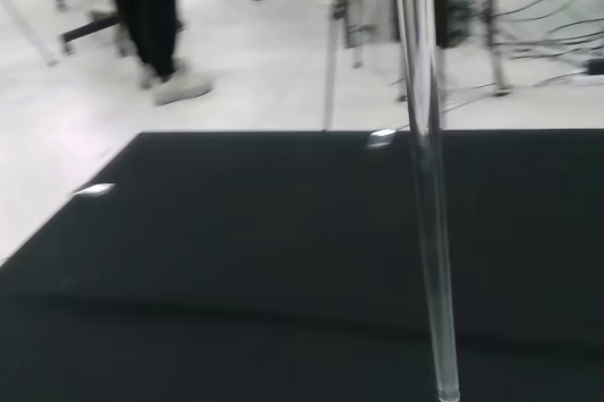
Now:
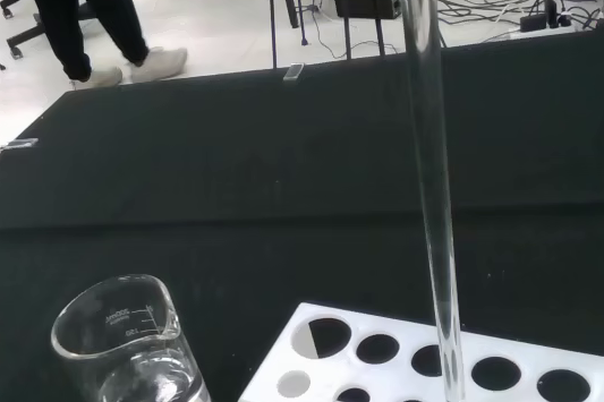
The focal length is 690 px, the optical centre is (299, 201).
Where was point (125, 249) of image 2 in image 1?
[209, 339]
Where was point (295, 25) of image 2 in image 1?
[348, 46]
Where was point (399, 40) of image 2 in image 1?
[457, 71]
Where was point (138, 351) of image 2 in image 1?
out of view
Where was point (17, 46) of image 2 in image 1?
[71, 42]
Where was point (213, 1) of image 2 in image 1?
[268, 13]
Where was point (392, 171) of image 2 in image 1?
[501, 281]
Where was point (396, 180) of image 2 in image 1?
[506, 293]
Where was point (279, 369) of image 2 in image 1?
out of view
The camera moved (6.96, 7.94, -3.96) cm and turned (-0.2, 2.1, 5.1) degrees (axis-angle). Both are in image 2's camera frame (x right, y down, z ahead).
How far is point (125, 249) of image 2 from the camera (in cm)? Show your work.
Match in image 1: (209, 339)
Lens distortion: small
Corrected for the turn = (209, 339) rotated by (0.2, -2.1, -5.1) degrees = (196, 346)
Disparity in y = 346 - 249 = 97 px
Pixels from centre = 346 - 201 = 145 px
Depth = (focal length * move down - pixels from centre * move ahead) / disparity = (690 * 7.94 - 145 * (-3.96)) / 97 = (5478.6 - (-574.2)) / 97 = 6052.8 / 97 = 62.4 cm
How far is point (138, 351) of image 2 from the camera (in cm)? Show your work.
Match in image 1: out of view, so can't triangulate
Estimated depth: about 37.9 cm
